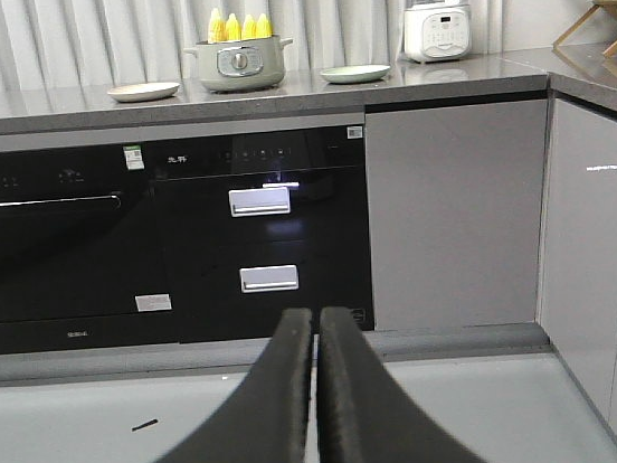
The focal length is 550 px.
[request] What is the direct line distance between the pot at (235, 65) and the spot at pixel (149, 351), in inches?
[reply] 35.2 inches
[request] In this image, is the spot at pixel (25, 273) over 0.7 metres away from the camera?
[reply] yes
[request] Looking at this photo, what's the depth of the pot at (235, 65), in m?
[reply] 1.457 metres
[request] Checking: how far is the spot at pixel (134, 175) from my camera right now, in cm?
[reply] 150.0 centimetres
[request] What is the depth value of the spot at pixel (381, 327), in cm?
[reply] 165.9 centimetres
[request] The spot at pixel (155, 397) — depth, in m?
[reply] 1.636 metres
